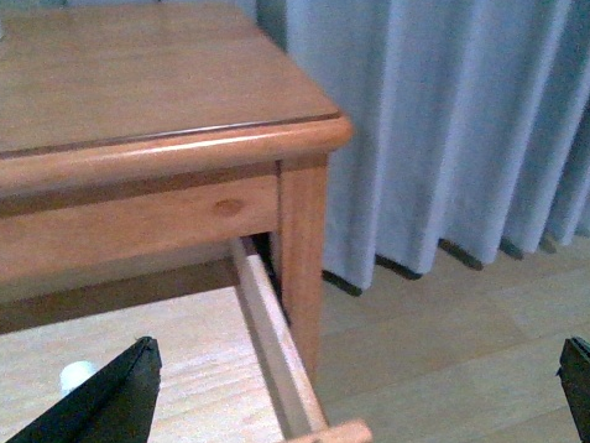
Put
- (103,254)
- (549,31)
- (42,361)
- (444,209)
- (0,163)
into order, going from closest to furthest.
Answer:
(0,163) < (103,254) < (42,361) < (549,31) < (444,209)

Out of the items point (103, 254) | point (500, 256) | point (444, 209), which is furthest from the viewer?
point (500, 256)

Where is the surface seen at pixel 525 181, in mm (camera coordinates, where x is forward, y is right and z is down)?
(911, 433, -76)

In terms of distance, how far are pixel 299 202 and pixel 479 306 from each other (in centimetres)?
64.2

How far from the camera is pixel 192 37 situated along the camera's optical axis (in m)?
0.511

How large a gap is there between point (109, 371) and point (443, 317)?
85.4cm

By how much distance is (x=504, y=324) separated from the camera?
860 millimetres

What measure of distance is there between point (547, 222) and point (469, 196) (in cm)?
21.8

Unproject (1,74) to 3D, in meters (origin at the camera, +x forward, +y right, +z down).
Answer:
(0.415, -0.238, -0.119)

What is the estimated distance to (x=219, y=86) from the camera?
15.39 inches

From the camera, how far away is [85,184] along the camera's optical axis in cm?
31.0

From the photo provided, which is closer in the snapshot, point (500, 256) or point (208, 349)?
point (208, 349)

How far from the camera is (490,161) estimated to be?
0.859m

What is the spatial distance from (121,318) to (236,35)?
0.307m

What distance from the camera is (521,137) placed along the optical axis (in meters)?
0.805

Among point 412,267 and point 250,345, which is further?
point 412,267

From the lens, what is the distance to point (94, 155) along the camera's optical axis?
303mm

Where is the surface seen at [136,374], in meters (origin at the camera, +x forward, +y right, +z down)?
(0.089, -0.029, 0.028)

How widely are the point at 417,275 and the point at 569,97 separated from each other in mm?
410

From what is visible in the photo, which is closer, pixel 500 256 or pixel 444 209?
pixel 444 209

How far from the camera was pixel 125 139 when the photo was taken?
1.021 feet

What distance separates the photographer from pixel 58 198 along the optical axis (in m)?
0.318
